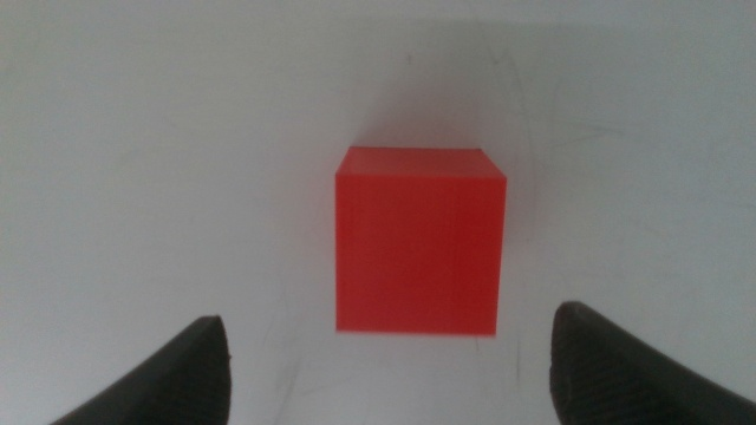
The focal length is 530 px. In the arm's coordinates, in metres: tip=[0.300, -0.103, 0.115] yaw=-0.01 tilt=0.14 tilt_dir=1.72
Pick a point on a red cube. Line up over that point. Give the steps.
Red cube: pixel (418, 195)
Where the gripper would land: (398, 278)
Error right in the picture ≈ 0.007 m
Error up in the picture ≈ 0.025 m
Picture right, in the arm's axes = (cos(yaw), sin(yaw)) = (cos(-0.01), sin(-0.01)) = (1.000, -0.010)
Picture up, in the arm's axes = (-sin(yaw), cos(yaw)) = (0.010, 1.000)
Move = error right × picture right + error up × picture up = 0.007 × (1.000, -0.010) + 0.025 × (0.010, 1.000) = (0.007, 0.025) m
Target = tip + move = (0.300, -0.103) + (0.007, 0.025) = (0.307, -0.078) m
Distance to move = √(0.007² + 0.025²) = 0.026 m
Lined up before the move (within 0.02 m)? 0.026 ≥ 0.02, so no
